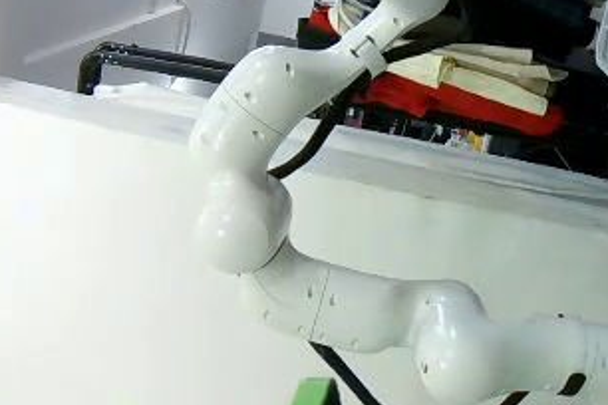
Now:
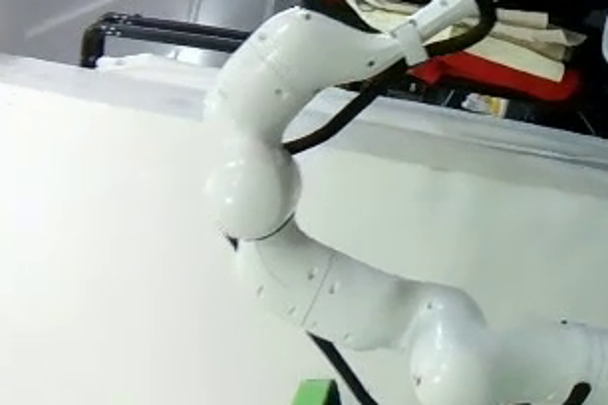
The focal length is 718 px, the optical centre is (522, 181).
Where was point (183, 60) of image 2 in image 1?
[177, 90]
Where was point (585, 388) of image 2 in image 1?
[579, 378]
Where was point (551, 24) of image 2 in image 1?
[535, 60]
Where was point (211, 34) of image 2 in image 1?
[206, 66]
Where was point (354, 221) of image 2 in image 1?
[344, 247]
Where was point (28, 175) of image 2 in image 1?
[24, 197]
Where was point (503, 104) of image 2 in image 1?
[486, 141]
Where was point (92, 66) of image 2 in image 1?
[89, 93]
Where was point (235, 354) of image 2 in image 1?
[223, 380]
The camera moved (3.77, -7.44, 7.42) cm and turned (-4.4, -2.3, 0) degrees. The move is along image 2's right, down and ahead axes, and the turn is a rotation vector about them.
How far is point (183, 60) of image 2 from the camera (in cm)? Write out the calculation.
In image 1: (177, 90)
Lens distortion: too large to triangulate
Estimated depth ≈ 207.9 cm
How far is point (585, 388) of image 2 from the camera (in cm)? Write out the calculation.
In image 1: (579, 378)
Lens distortion: too large to triangulate
Estimated depth ≈ 92.1 cm
